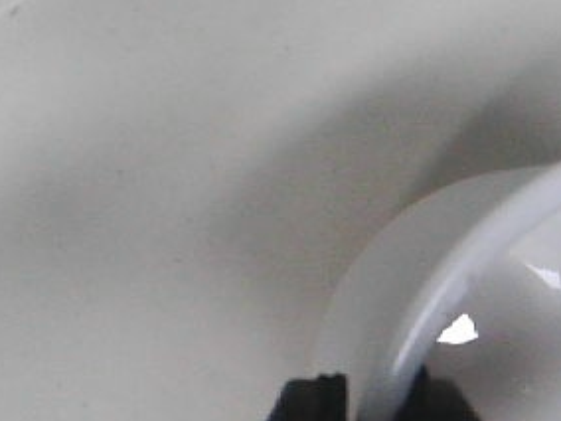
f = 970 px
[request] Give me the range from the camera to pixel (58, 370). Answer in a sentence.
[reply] Pixel (58, 370) has a depth from the camera of 0.204 m.
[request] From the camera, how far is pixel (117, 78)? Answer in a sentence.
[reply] The distance from the camera to pixel (117, 78) is 0.207 m.
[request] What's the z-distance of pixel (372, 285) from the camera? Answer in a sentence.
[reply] The depth at pixel (372, 285) is 0.197 m.
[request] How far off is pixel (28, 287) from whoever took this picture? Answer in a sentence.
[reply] Pixel (28, 287) has a depth from the camera of 0.205 m.
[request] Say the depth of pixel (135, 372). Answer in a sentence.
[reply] The camera sees pixel (135, 372) at a depth of 0.204 m.
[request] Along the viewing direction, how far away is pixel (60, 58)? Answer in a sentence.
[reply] From where the picture was taken, pixel (60, 58) is about 0.207 m away.
